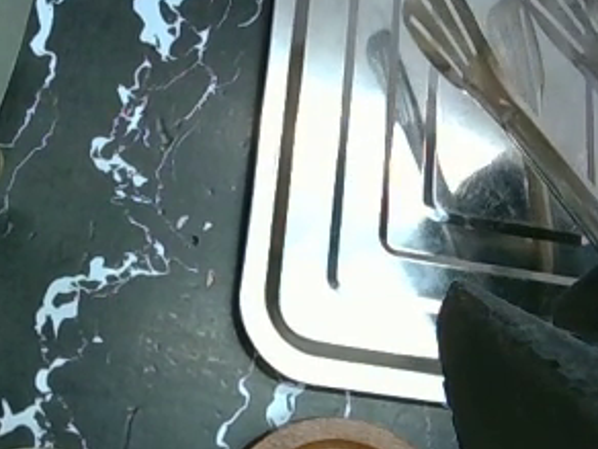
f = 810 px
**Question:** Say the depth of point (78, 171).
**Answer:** ~358 mm

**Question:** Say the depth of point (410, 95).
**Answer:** ~408 mm

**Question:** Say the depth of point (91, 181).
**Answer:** ~358 mm

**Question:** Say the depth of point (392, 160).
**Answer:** ~396 mm

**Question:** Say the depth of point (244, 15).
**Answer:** ~399 mm

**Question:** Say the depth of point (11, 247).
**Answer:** ~342 mm

